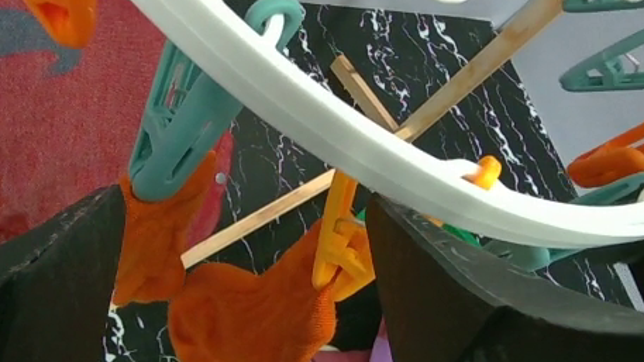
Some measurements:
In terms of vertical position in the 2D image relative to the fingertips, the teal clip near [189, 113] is further up.
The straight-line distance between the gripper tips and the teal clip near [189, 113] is 3.2 centimeters.
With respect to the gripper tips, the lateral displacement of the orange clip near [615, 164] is 13.9 centimeters to the right.
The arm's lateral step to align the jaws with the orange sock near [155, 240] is 2.9 centimeters to the left.
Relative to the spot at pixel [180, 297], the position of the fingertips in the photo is higher.
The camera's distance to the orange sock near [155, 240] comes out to 17.1 centimeters.
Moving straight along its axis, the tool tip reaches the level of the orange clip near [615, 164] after 4.4 centimeters.
